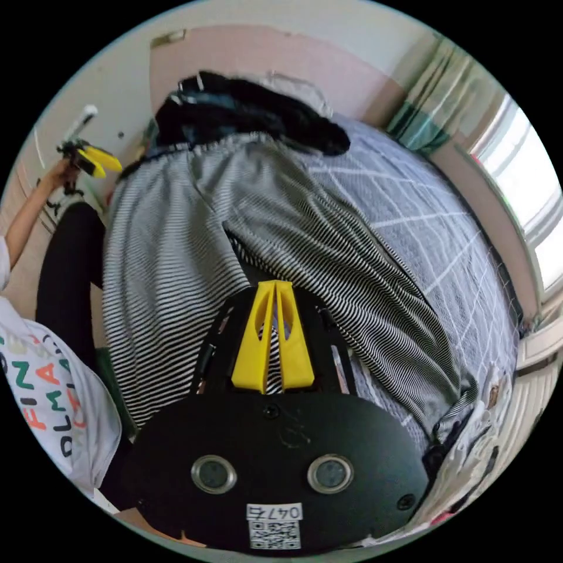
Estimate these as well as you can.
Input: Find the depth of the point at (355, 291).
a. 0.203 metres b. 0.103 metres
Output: a.
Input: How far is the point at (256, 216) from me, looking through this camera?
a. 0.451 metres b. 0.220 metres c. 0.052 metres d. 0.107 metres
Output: b.
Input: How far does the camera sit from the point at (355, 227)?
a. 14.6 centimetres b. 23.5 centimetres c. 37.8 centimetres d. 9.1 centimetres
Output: b.
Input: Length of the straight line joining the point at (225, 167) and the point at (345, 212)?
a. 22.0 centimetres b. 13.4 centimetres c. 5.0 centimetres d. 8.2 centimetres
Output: a.
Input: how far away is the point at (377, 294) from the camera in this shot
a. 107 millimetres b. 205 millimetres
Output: b.
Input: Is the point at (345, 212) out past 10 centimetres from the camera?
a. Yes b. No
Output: a.
